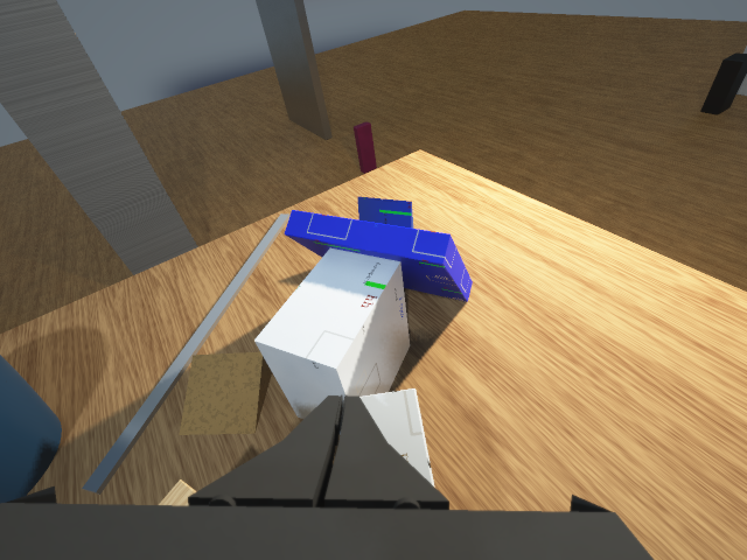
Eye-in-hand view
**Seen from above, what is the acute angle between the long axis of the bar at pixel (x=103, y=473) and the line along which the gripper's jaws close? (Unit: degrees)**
77°

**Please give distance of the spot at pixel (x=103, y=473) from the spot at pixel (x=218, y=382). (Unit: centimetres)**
8.1 centimeters

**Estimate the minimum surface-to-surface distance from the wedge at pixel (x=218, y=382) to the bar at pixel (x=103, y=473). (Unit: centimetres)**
1.8 centimeters

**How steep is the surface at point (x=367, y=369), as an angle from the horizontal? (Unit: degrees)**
90°

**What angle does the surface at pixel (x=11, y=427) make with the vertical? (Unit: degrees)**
8°

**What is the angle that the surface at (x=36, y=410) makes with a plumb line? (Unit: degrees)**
9°

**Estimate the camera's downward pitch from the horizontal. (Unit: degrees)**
42°

